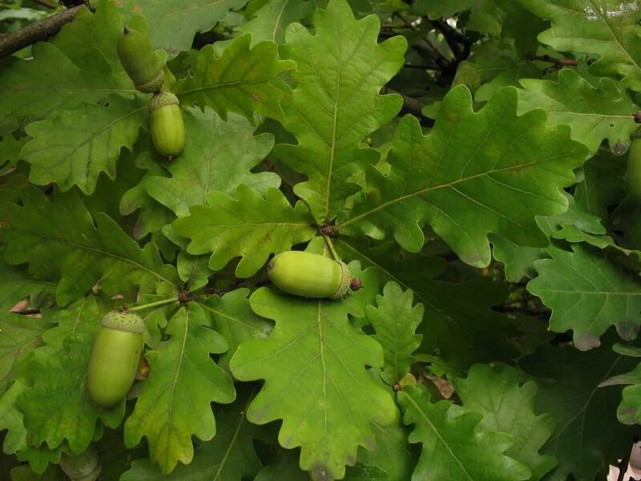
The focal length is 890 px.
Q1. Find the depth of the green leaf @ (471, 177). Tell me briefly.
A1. Relative to the camera, the green leaf @ (471, 177) sits at a depth of 298 millimetres.

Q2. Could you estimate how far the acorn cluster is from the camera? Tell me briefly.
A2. The range from the camera to the acorn cluster is 321 millimetres.

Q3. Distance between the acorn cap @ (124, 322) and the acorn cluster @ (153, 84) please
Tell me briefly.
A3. A string stretched from the acorn cap @ (124, 322) to the acorn cluster @ (153, 84) would measure 88 millimetres.

